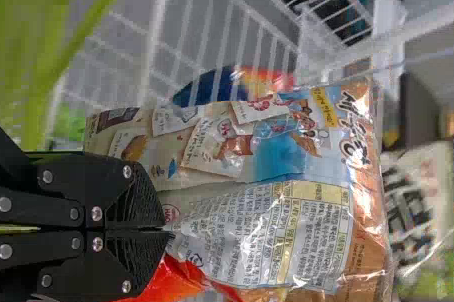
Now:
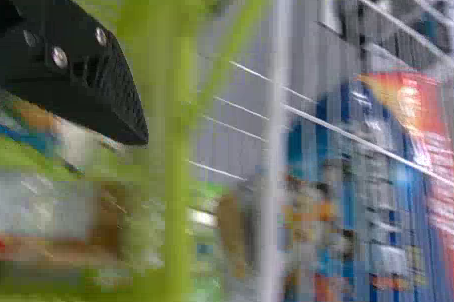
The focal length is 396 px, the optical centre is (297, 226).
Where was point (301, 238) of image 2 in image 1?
hidden
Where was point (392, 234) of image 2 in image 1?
hidden
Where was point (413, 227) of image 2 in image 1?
hidden
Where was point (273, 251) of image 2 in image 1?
hidden
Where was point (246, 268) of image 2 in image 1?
hidden
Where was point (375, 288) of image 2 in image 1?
hidden
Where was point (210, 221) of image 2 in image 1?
hidden
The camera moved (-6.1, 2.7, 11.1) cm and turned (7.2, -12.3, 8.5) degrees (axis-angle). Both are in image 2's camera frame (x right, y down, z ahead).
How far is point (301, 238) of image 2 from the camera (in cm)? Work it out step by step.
Match in image 1: hidden, so can't triangulate
Estimated depth ≈ 42.8 cm
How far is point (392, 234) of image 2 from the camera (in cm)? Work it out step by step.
Match in image 1: hidden, so can't triangulate
Estimated depth ≈ 38.3 cm
